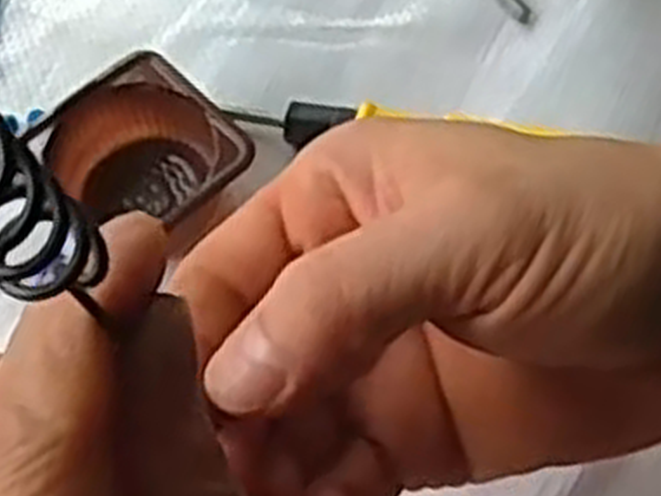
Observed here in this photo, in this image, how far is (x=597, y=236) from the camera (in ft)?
0.725

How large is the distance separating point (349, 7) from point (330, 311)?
198 millimetres

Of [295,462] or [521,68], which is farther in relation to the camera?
[521,68]

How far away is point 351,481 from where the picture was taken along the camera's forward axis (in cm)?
26.2

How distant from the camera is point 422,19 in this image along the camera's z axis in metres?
0.390

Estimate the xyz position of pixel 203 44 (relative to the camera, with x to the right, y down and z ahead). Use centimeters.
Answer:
(-4.0, -6.4, 38.6)

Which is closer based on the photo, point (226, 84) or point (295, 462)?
point (295, 462)

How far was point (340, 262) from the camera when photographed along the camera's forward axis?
22.0 cm

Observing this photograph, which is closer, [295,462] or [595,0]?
[295,462]

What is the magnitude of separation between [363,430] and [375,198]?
0.171 ft

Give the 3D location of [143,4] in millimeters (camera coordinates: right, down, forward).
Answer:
(-60, -78, 395)

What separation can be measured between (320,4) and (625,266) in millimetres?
199

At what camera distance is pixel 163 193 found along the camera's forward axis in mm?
360

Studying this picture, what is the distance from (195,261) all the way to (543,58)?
17.3 centimetres

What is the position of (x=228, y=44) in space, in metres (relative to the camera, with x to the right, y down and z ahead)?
(-0.032, -0.064, 0.386)

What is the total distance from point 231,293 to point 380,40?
0.160 m

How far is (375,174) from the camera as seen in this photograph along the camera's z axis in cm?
25.0

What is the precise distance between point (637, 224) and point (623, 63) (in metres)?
0.172

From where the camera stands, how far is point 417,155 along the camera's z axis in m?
0.246

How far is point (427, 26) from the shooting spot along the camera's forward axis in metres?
0.389

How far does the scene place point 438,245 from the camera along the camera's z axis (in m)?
0.217
